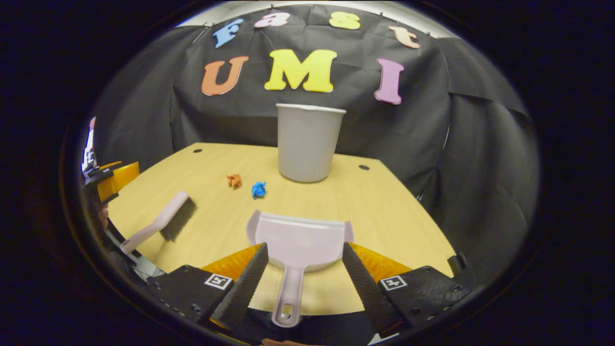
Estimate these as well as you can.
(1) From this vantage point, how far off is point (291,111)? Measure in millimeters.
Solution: 365 mm
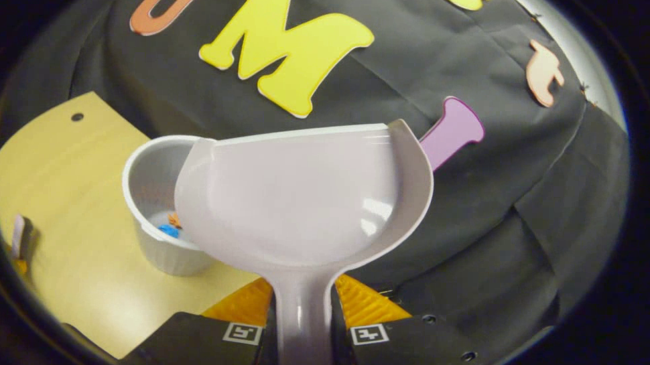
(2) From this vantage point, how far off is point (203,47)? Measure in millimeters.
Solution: 287 mm
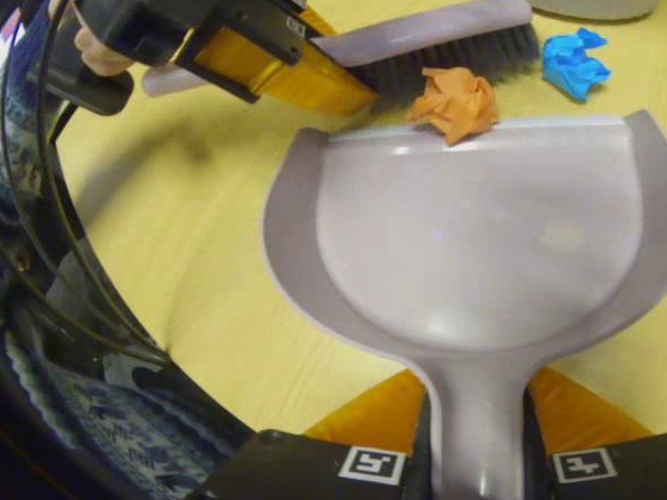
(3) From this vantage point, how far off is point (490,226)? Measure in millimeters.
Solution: 172 mm
